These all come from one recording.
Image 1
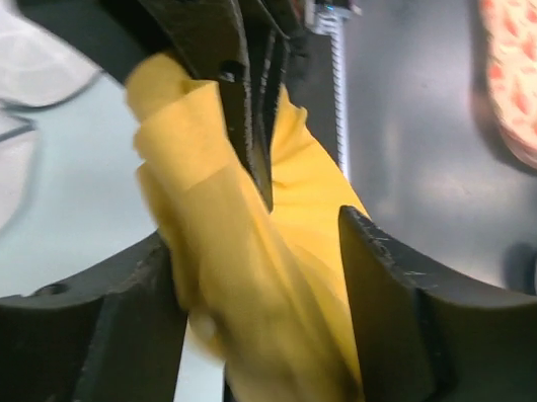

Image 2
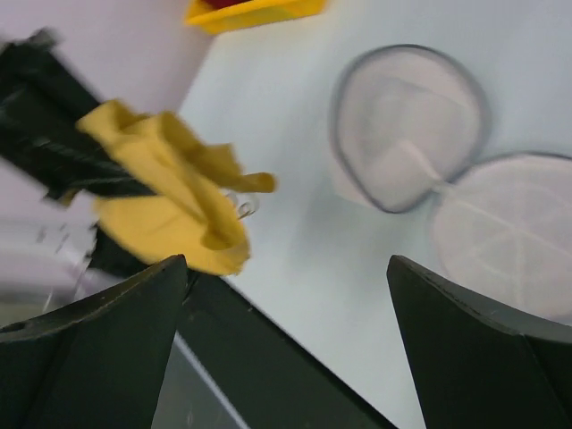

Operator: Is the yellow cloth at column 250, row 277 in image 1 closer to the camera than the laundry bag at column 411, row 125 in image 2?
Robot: yes
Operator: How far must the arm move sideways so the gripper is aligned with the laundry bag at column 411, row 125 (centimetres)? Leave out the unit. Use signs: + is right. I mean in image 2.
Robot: +14.1
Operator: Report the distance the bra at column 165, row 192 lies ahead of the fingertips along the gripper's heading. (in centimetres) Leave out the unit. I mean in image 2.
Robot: 6.1
